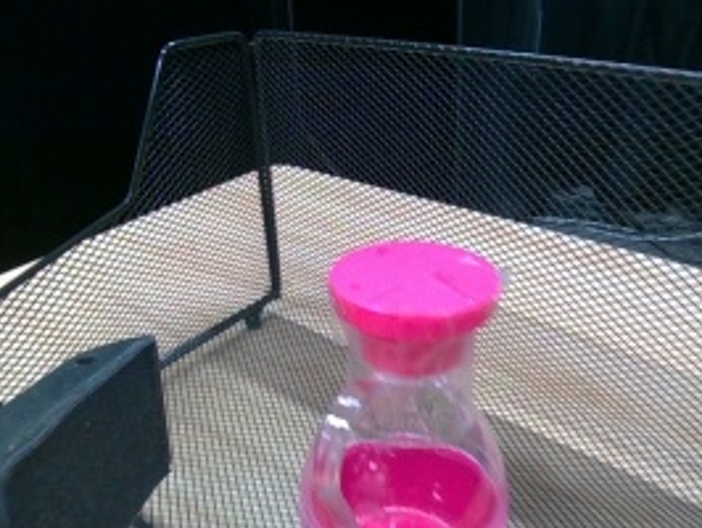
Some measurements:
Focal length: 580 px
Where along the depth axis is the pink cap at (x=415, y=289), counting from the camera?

13.6 centimetres.

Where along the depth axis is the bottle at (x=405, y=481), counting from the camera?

14.9 centimetres.

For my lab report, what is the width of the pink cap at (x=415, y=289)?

3.6 centimetres.

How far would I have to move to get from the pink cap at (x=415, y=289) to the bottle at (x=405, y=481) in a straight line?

5.1 centimetres.

